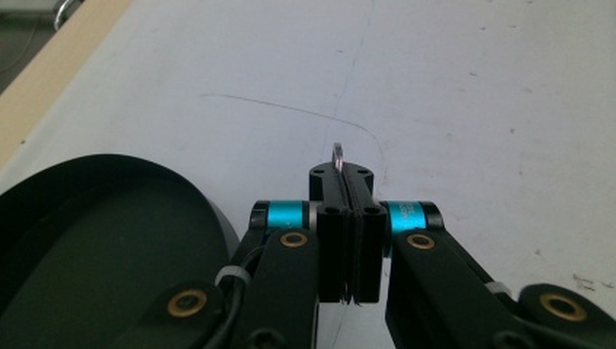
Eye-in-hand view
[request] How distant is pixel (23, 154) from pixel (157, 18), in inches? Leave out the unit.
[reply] 5.6
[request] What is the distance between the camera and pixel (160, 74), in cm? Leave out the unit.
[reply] 23.0
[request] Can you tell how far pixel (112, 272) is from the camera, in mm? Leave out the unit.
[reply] 172
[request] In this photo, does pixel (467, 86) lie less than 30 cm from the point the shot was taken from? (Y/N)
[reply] Y
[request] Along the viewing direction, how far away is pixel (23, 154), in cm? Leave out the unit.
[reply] 21.5
